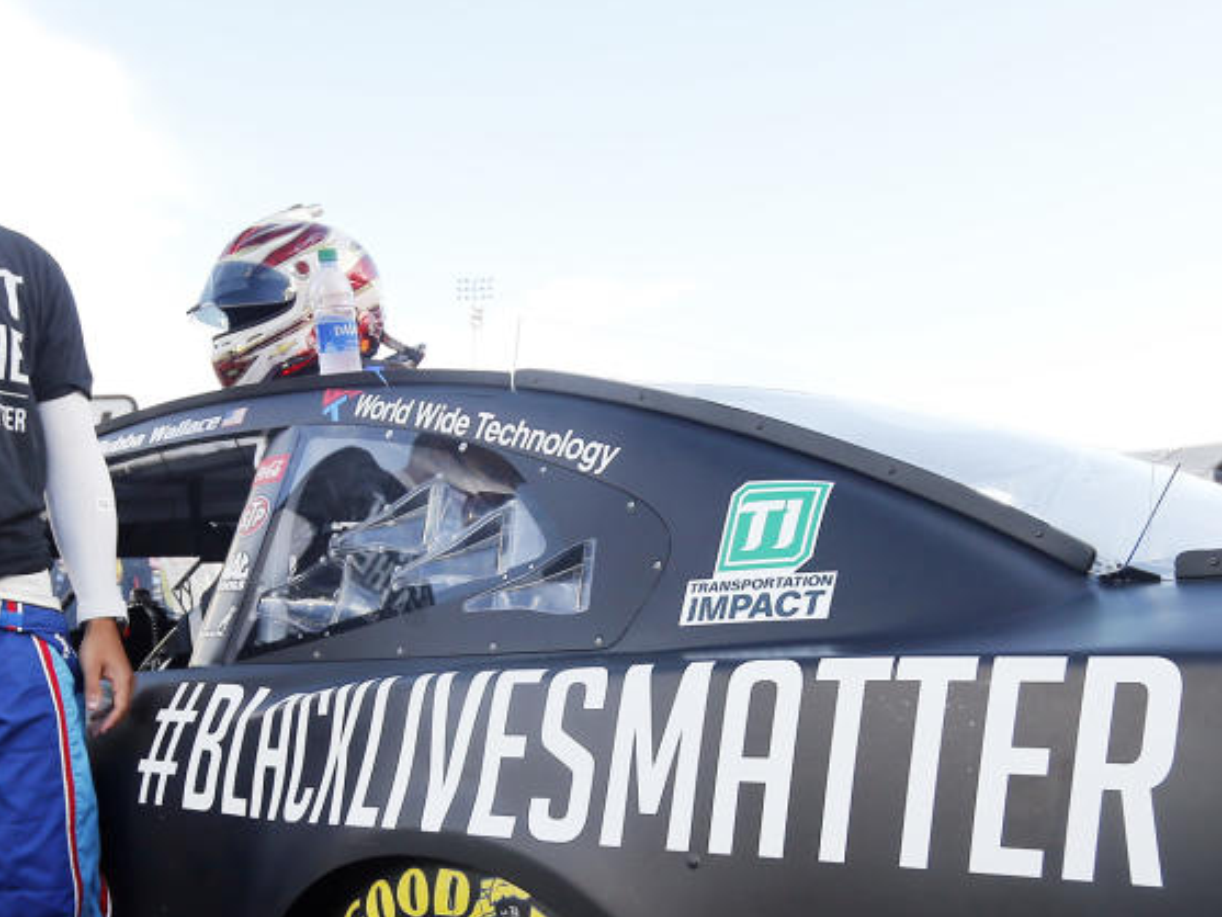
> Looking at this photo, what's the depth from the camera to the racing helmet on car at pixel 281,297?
2.75 m
